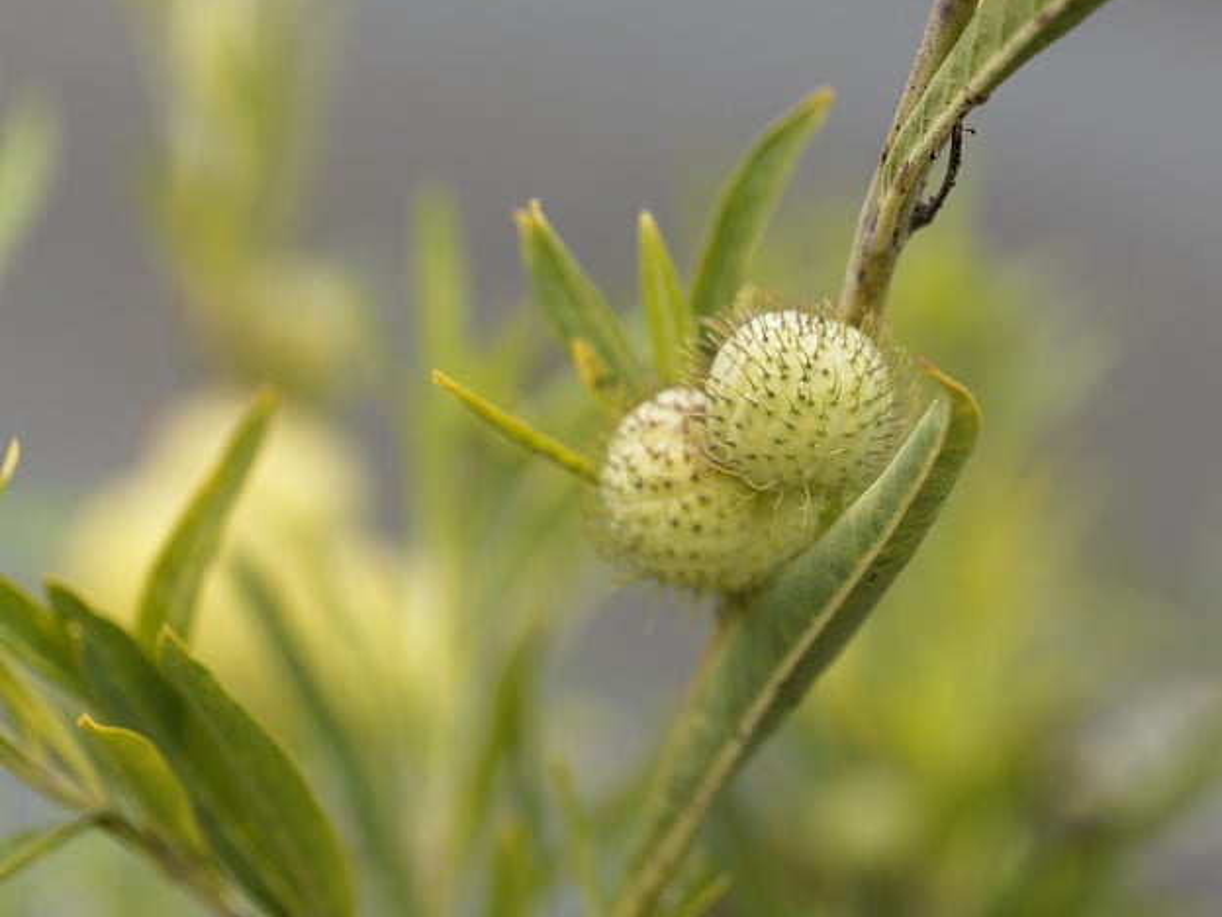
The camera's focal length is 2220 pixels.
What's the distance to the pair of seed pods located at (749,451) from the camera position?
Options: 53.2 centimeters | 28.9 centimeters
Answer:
28.9 centimeters
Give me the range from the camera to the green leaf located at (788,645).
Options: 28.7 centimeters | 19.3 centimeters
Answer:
28.7 centimeters
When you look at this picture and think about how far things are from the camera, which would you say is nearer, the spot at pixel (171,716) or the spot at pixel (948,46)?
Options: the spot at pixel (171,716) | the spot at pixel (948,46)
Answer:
the spot at pixel (948,46)
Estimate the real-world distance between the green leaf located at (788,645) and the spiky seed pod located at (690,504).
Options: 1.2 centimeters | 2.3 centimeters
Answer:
2.3 centimeters
